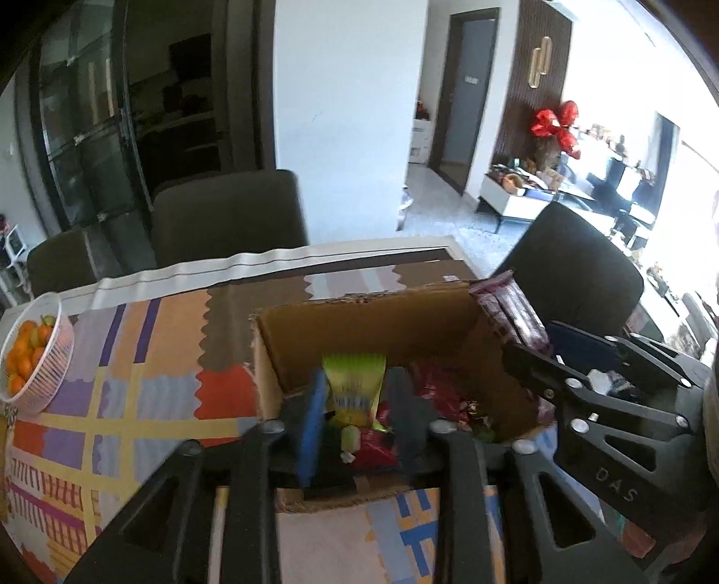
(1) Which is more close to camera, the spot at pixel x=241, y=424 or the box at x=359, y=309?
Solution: The box at x=359, y=309 is nearer.
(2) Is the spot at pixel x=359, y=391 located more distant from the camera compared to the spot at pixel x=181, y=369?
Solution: no
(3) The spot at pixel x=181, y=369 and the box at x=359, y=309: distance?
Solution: About 0.28 metres.
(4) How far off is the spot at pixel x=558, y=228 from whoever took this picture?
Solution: Estimated at 0.56 metres.
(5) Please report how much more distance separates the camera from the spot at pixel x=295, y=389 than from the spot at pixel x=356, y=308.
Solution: Around 0.08 metres, I think.
